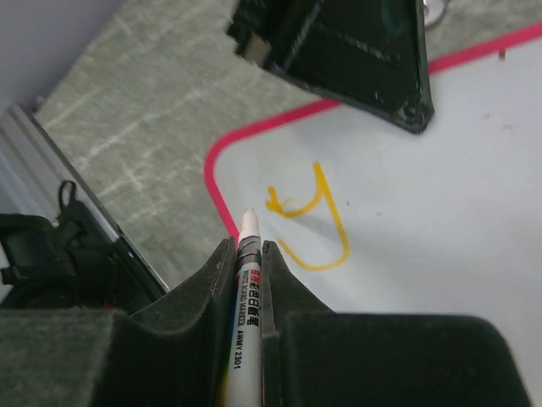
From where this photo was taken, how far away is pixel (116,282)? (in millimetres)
408 mm.
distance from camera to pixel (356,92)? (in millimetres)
157 mm.
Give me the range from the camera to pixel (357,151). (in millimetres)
194 mm.
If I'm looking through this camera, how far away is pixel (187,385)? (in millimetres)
58 mm.
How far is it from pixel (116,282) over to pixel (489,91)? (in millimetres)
389 mm.
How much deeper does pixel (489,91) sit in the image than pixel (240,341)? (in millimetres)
81 mm.
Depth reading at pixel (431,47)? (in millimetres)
359 mm.
